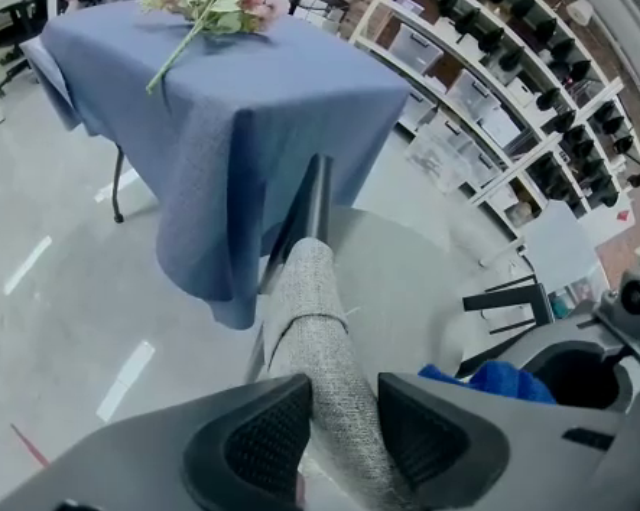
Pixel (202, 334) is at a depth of 681 mm.
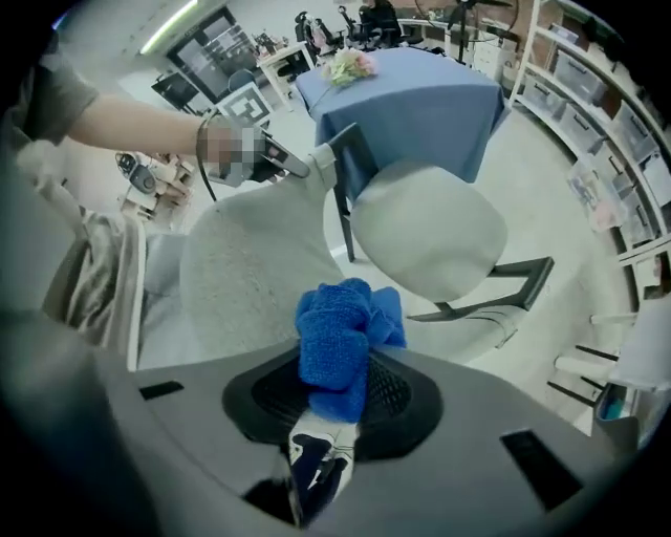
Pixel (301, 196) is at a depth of 286 mm.
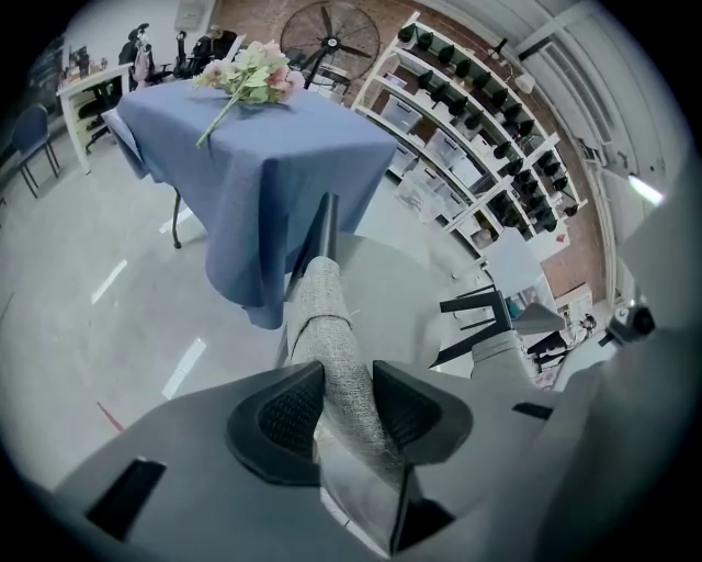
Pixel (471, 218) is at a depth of 1910 mm.
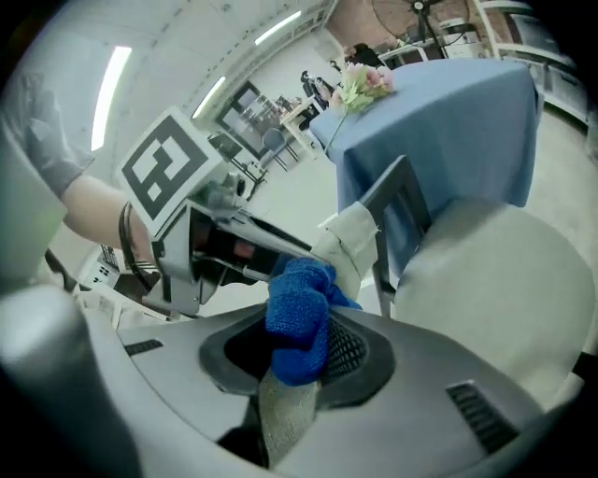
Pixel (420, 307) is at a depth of 188 mm.
